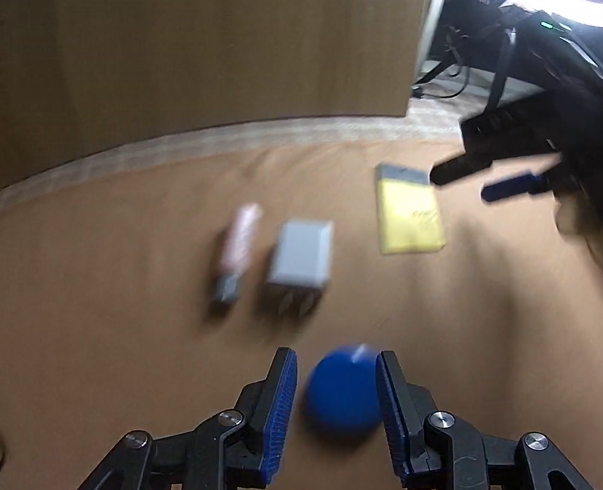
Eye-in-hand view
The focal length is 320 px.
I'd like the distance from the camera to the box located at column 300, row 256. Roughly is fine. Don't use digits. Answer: Nineteen centimetres.
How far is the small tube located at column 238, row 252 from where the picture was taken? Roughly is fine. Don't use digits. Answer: Twenty centimetres.
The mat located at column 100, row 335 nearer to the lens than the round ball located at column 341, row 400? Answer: No.
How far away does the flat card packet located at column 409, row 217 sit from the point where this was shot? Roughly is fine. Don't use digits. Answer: Twenty-five centimetres.
